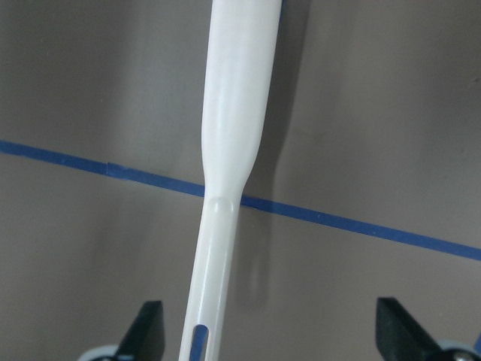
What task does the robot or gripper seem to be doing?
Reaching to pick up a long white object
right of the claw: the spot @ column 233, row 113? (Y/N)
N
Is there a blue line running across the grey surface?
Yes, there is.
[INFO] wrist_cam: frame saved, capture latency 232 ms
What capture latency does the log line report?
232 ms
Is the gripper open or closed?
The gripper is open, with its fingers spread apart.
